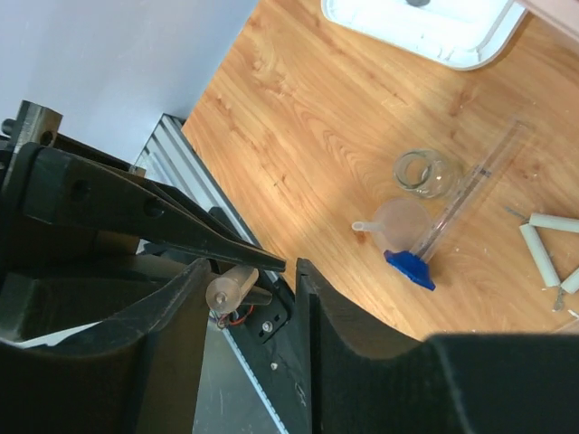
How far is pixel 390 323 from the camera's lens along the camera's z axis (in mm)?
419

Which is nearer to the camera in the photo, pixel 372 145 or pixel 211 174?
pixel 372 145

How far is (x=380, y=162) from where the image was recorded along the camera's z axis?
1.414ft

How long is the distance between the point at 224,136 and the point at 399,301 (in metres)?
0.34

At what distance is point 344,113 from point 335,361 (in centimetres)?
43.0

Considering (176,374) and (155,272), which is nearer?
(176,374)

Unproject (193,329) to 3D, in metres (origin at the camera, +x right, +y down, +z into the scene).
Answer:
(-0.026, 0.030, 0.103)

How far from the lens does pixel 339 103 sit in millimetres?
462

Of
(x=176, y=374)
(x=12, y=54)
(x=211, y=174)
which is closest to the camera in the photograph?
(x=176, y=374)

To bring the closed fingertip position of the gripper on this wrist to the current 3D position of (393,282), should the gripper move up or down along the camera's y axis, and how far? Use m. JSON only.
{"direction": "down", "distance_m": 0.051}

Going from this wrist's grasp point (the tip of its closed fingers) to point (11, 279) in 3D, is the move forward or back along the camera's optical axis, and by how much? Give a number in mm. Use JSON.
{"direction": "back", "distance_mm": 33}

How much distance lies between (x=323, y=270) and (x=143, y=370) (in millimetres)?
412

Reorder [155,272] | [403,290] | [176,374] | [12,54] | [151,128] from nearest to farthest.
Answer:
[176,374] < [155,272] < [403,290] < [12,54] < [151,128]

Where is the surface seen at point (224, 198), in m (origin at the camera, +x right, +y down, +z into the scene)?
(-0.096, -0.027, 0.571)

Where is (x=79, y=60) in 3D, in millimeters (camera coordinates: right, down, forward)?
(-285, -213, 508)

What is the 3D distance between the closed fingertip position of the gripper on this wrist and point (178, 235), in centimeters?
3.6

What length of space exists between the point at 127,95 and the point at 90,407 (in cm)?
62.3

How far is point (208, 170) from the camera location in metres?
0.60

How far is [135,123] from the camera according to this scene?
643 millimetres

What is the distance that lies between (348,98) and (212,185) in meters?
0.24

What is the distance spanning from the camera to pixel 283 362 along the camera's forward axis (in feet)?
1.61

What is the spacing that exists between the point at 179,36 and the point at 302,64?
0.21 metres

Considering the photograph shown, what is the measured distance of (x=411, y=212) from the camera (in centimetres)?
40.9

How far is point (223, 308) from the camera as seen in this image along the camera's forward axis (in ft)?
0.57

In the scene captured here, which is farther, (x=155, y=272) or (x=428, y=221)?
(x=428, y=221)

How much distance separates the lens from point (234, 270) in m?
0.19

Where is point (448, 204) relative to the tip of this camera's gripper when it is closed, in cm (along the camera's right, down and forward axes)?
(16.9, -3.1, 24.0)
